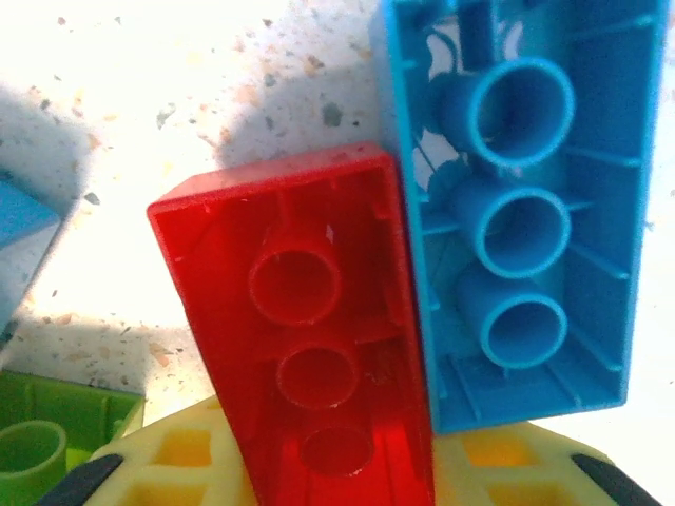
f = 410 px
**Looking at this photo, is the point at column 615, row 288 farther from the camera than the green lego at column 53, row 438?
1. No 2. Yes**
1

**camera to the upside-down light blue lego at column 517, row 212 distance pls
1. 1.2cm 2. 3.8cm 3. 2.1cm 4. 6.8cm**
4

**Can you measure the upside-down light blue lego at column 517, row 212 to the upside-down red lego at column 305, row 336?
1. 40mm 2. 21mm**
1

